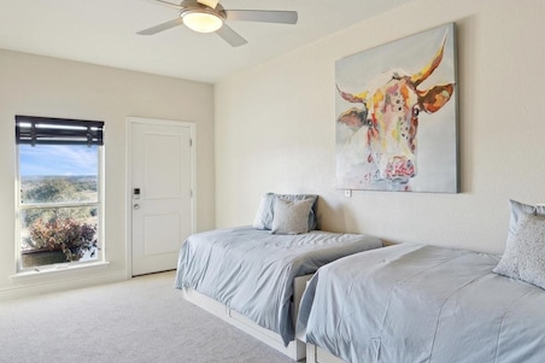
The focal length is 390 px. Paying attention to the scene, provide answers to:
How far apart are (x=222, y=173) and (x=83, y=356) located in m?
3.04

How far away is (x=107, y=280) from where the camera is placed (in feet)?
16.0

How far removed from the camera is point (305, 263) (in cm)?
275

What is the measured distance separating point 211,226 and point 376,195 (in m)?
2.95

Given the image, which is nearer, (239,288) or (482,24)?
(482,24)

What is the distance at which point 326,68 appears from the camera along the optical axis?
3.80m

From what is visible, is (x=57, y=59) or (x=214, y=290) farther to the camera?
(x=57, y=59)

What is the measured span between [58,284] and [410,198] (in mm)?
3957

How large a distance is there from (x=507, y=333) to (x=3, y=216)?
4719 millimetres

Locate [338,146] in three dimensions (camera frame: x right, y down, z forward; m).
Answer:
(0.62, -0.33, 3.63)

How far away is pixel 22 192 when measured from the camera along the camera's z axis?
453 centimetres

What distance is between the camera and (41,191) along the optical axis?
4630mm

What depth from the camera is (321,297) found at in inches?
93.6

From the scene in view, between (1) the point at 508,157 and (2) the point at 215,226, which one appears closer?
(1) the point at 508,157

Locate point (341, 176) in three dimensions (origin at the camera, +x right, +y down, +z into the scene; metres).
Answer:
(0.66, -0.05, 3.62)

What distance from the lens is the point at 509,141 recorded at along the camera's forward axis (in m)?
2.45

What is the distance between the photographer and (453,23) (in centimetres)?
270

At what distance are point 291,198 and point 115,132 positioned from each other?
2.41 meters

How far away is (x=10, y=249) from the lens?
4.40 metres

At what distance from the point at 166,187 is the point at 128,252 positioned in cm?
94

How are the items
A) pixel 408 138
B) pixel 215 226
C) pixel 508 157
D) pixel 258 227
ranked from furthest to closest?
pixel 215 226
pixel 258 227
pixel 408 138
pixel 508 157

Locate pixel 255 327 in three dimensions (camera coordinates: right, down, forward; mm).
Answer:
(-128, 1138, 3077)

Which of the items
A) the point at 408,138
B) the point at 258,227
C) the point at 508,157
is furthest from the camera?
the point at 258,227
